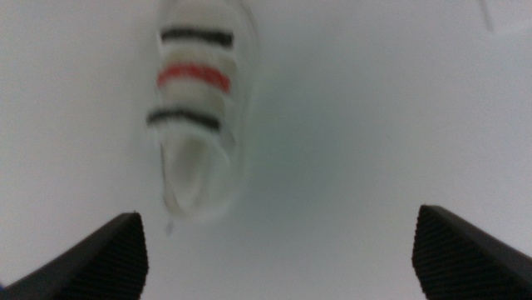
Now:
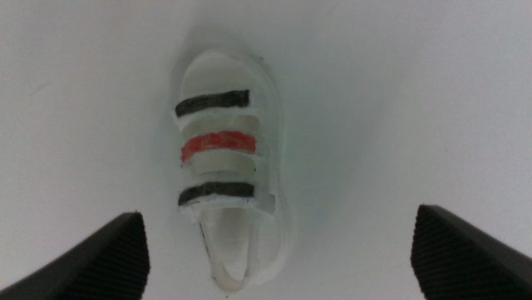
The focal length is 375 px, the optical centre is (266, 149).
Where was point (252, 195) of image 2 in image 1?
[217, 129]
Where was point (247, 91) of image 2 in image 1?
[231, 36]
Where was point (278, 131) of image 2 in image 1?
[252, 81]
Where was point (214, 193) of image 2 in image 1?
[183, 117]
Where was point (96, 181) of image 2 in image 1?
[62, 90]
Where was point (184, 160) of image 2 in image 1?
[160, 82]
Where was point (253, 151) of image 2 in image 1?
[226, 92]
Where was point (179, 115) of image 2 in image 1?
[163, 40]
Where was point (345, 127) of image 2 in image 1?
[313, 94]
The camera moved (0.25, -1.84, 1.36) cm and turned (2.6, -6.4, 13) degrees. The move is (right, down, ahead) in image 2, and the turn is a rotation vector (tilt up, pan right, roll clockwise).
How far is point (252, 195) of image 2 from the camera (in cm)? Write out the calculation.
In image 1: (217, 129)
Lens distortion: small
Corrected for the turn = (217, 129) rotated by (-2.6, 6.4, -13) degrees = (258, 153)
Parallax in y = 153 - 195 = -42 px
Pixels from centre = 153 - 149 = 4 px
Depth = (focal length * move down - pixels from centre * move ahead) / parallax = (375 * (-1.84) - 4 * 1.36) / (-42) = (-690 - 5.44) / (-42) = -695.44 / (-42) = 16.6 cm
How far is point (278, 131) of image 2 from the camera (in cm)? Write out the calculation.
In image 1: (252, 81)
Lens distortion: small
Corrected for the turn = (252, 81) rotated by (-2.6, 6.4, -13) degrees = (281, 98)
Parallax in y = 98 - 131 = -33 px
Pixels from centre = 98 - 149 = -51 px
Depth = (focal length * move down - pixels from centre * move ahead) / parallax = (375 * (-1.84) - (-51) * 1.36) / (-33) = (-690 - (-69.36)) / (-33) = -620.64 / (-33) = 18.8 cm
